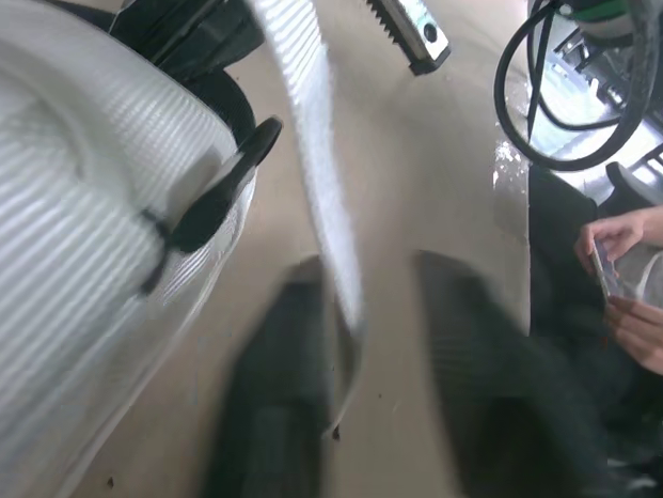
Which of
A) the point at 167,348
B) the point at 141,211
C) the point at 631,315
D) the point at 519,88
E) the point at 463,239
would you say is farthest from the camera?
the point at 631,315

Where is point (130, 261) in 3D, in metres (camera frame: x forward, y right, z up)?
(0.068, -0.032, -0.002)

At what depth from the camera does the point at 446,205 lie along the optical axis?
0.204 metres

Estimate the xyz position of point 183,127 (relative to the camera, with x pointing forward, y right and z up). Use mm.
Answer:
(79, -28, 23)

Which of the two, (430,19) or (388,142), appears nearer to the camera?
(430,19)

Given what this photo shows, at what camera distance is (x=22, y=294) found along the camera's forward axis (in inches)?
2.35

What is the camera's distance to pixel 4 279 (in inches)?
2.24

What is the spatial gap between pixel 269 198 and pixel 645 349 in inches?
27.19

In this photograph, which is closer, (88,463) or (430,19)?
(88,463)

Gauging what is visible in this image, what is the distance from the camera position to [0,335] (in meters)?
0.059

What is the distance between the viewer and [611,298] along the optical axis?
2.246 ft

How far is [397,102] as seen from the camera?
0.233 metres

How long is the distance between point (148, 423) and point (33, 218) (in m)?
0.058

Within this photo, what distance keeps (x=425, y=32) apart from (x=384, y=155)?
66 mm

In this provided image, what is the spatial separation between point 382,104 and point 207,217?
170 millimetres

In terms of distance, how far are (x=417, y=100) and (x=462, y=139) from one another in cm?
3.5

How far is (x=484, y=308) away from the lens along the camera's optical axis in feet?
0.243

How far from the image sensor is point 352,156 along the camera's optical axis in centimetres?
18.6

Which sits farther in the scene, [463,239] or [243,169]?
[463,239]

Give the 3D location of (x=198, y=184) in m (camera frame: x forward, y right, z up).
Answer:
(0.080, -0.025, 0.012)

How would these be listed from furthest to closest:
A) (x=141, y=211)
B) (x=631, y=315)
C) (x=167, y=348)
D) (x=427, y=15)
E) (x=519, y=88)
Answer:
(x=631, y=315) → (x=519, y=88) → (x=427, y=15) → (x=167, y=348) → (x=141, y=211)

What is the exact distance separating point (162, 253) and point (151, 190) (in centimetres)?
1.1

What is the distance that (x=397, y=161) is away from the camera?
0.663 ft
